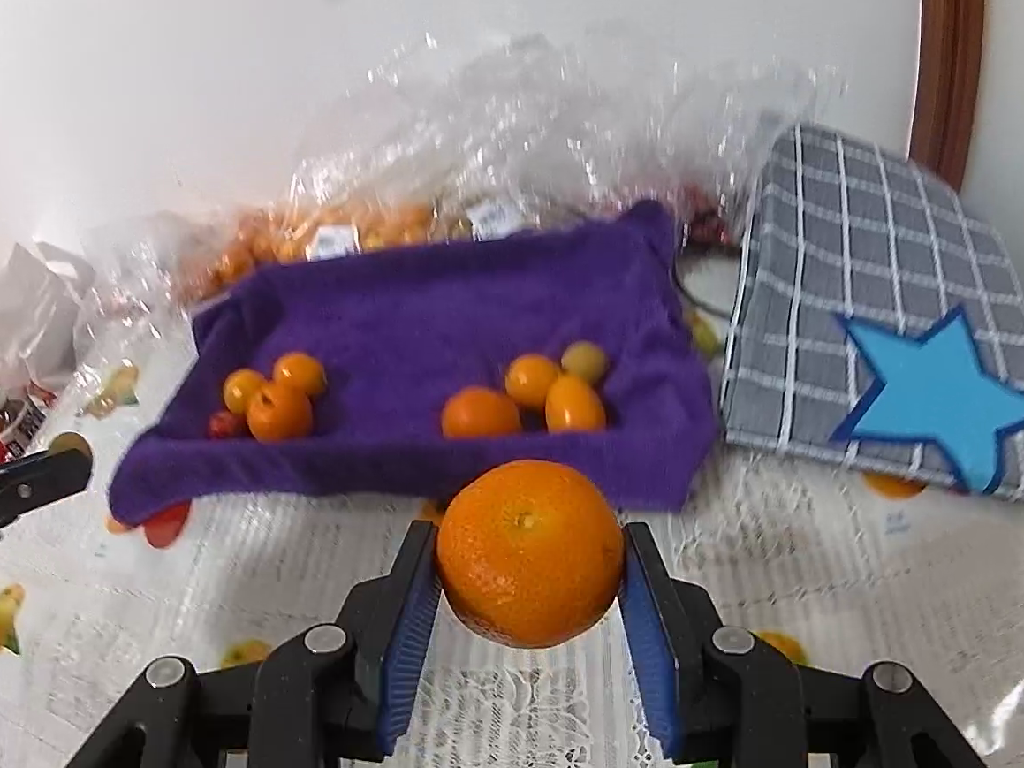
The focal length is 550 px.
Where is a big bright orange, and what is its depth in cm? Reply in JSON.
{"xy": [529, 553], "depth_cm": 10.0}
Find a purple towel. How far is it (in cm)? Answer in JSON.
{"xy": [402, 326], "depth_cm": 39.9}
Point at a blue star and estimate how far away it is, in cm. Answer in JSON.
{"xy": [932, 393], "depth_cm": 26.0}
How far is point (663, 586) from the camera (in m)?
0.090
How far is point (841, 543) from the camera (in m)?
0.235
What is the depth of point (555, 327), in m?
0.373
